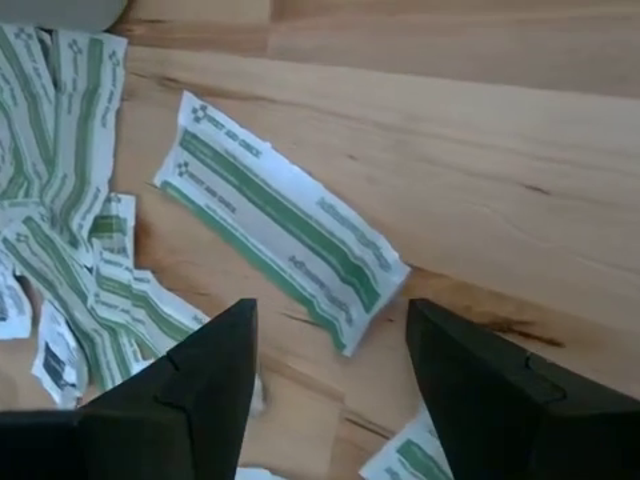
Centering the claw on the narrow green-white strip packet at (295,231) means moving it 1.2 cm to the left and 1.8 cm up.
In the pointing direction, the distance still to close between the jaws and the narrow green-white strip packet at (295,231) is 1.2 cm.
